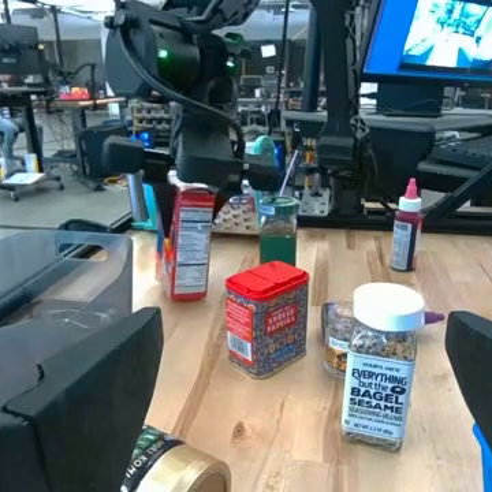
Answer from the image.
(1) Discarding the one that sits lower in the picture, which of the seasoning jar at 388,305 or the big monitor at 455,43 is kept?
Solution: the big monitor
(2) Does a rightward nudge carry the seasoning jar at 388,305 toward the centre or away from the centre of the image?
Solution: away from the centre
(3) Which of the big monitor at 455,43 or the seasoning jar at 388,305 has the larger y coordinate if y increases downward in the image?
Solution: the seasoning jar
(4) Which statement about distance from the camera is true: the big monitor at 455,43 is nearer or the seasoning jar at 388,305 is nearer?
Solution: the seasoning jar is nearer
